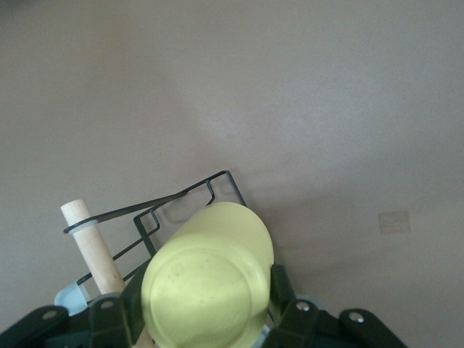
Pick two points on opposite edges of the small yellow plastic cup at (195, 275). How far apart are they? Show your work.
Physical size ≈ 5.8 cm
Edges: (144, 275), (270, 275)
Size in the image = 270 − 144 = 126 px
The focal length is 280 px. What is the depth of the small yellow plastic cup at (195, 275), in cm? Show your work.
Depth = focal length × physical size / size in the image = 280 × 5.8 / 126 = 12.9 cm
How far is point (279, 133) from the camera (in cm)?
31.3
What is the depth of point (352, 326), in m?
0.10
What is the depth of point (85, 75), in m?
0.35
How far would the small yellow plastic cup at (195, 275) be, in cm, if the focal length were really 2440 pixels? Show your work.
Depth = focal length × physical size / size in the image = 2440 × 5.8 / 126 = 112.3 cm
